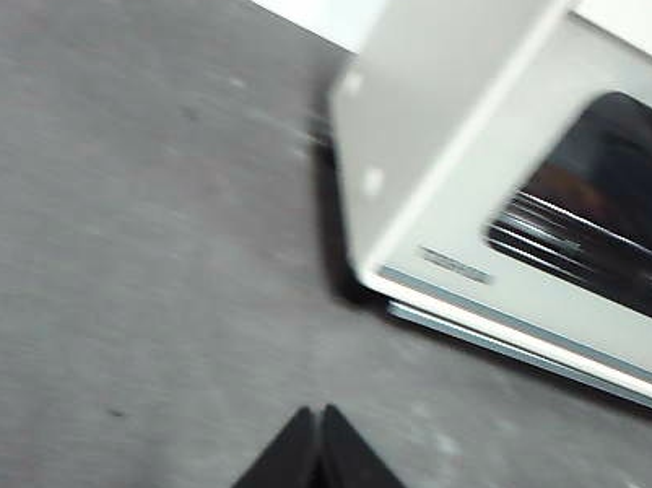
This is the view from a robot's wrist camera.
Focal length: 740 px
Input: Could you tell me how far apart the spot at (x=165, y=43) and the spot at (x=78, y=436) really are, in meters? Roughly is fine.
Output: 0.36 m.
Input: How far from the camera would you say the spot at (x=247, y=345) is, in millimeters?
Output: 328 mm.
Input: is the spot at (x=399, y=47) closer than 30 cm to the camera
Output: No.
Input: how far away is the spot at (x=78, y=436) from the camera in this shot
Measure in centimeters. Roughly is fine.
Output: 25 cm.
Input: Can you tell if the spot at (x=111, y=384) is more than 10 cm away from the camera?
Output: Yes.
